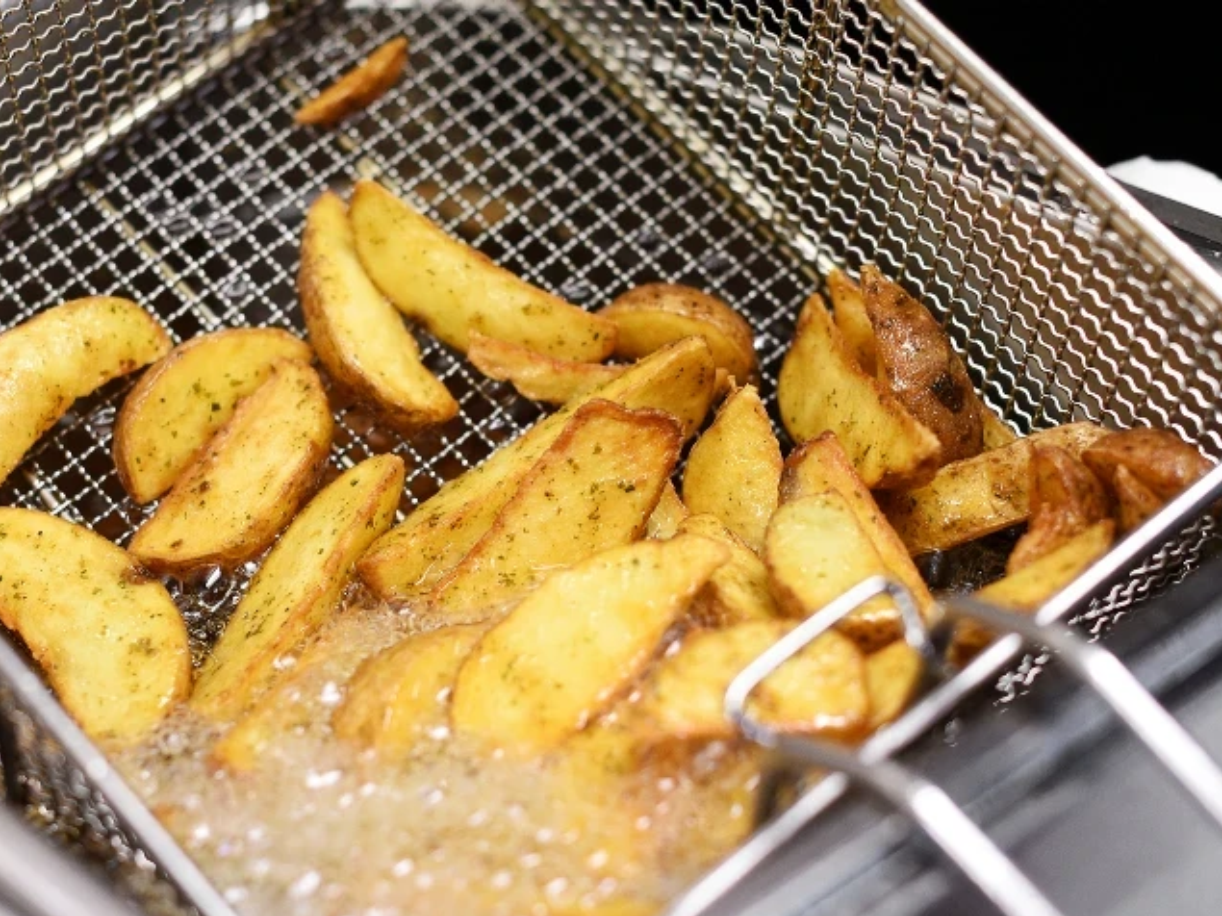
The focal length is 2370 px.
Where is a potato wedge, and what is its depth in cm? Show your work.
Location: (510, 462)
Endpoints: (364, 578), (707, 351)
Size in the image = sqrt((707 - 364)**2 + (578 - 351)**2) = 411 px
Actual size ~ 8.8 cm
Depth = focal length * actual size / size in the image = 2370 * 8.8 / 411 = 50.7 cm
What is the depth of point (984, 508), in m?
0.506
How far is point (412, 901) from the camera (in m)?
0.429
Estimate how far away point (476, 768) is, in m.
0.446
